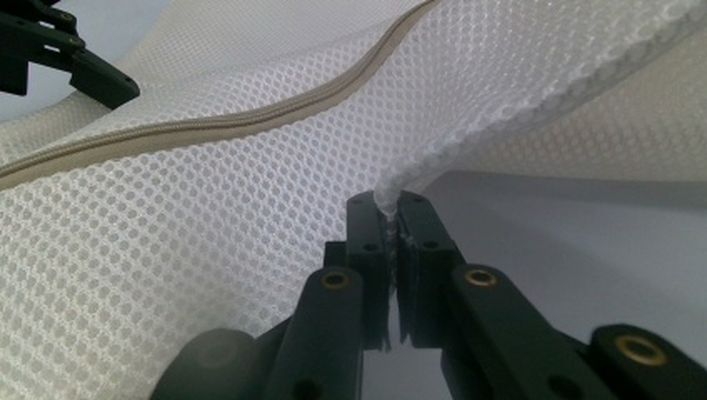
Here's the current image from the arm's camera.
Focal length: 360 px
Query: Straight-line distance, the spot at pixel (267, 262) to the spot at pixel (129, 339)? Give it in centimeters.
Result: The distance is about 4.7 centimetres.
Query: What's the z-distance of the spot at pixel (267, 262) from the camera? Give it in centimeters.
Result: Roughly 12.7 centimetres from the viewpoint.
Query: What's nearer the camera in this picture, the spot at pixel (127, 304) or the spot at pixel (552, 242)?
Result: The spot at pixel (127, 304).
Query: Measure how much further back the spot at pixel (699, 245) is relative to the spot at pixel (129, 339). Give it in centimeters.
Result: About 3.2 centimetres.
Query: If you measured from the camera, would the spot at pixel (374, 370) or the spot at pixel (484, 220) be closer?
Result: That would be the spot at pixel (374, 370).
